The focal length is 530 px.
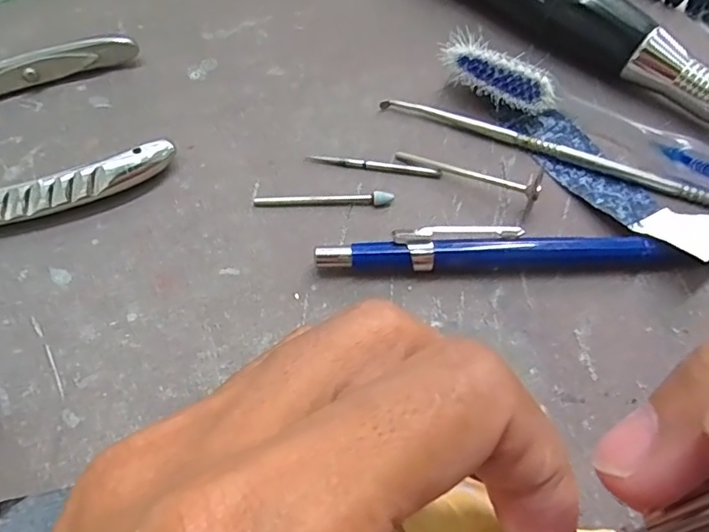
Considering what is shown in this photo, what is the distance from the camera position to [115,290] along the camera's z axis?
14.8 cm

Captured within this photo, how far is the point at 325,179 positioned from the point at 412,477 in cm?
11.5

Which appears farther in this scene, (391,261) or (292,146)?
(292,146)

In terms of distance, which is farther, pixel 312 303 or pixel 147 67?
pixel 147 67

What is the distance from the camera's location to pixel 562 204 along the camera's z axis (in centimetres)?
16.8

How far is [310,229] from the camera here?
16.0 cm

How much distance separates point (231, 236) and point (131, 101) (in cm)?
6.6

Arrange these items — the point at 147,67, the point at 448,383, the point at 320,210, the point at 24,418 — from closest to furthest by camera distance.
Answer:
the point at 448,383
the point at 24,418
the point at 320,210
the point at 147,67

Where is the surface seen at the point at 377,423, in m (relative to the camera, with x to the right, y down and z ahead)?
(0.003, 0.021, 0.070)

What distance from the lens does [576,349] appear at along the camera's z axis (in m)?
0.15

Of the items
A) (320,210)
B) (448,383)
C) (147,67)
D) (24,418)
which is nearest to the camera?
(448,383)

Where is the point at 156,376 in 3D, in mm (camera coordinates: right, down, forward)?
(-51, 29, 137)

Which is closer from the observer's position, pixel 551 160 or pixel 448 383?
pixel 448 383

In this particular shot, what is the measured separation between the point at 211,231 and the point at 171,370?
4.2 centimetres

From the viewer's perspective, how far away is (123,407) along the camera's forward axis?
13.3 centimetres

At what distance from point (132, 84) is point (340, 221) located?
91mm

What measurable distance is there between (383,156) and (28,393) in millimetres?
120

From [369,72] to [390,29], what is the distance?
0.085 ft

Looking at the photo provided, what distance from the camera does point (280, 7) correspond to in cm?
20.5

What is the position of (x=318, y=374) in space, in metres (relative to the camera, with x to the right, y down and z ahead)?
(-0.006, 0.018, 0.091)

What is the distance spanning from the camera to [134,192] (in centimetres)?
16.2

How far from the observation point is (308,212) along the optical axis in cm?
16.2

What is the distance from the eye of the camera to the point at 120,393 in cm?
13.5
